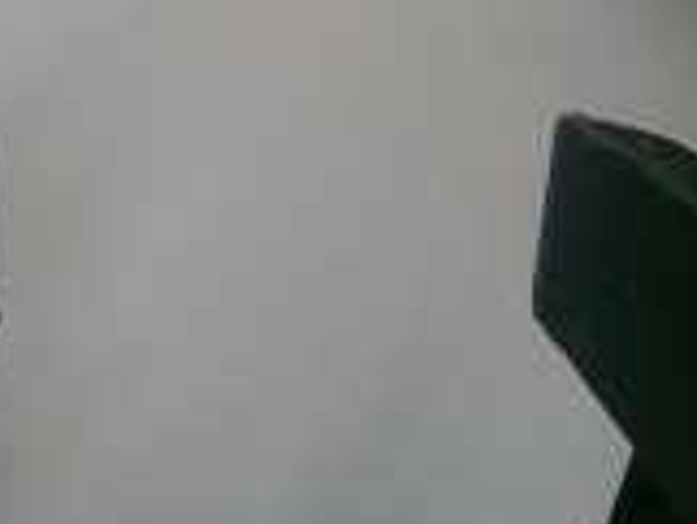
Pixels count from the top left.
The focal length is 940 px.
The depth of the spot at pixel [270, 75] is 208mm.
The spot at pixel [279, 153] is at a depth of 201mm.
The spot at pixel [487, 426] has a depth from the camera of 207mm.
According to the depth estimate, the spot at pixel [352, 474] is 184mm from the camera.
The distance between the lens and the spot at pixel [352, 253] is 203mm.
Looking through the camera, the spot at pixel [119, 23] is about 189mm away.
